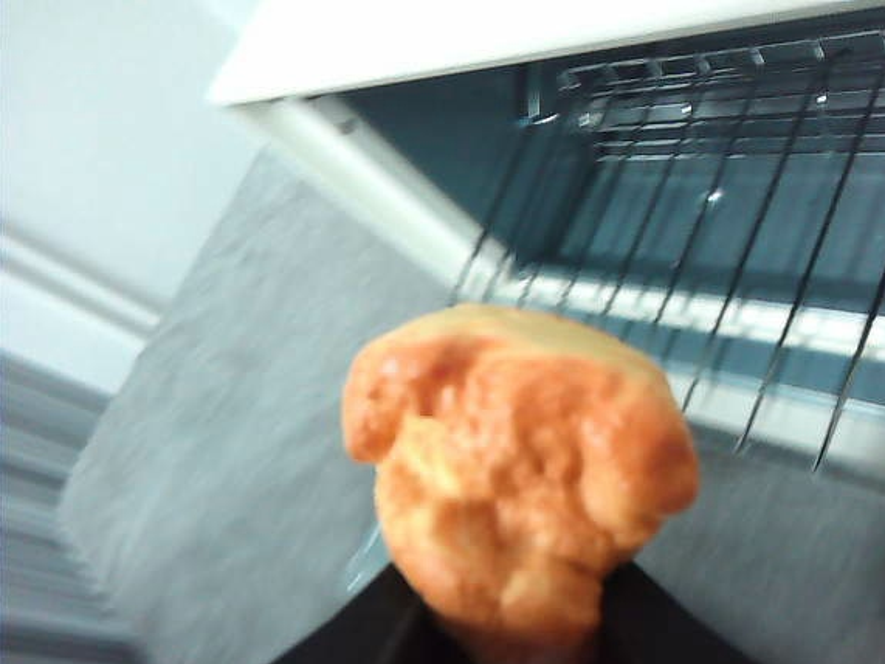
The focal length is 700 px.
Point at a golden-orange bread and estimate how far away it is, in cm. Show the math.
Position in the image: (527, 441)
Edge pixels: (388, 544), (679, 415)
Apparent span = √((679 − 388)² + (544 − 415)²) = 318 px
Actual span ≈ 4.0 cm
Distance = focal length × actual span ÷ apparent span = 700 × 4.0 ÷ 318 = 8.8 cm
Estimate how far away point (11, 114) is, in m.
1.139
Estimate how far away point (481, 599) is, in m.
0.083
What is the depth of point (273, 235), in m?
0.664
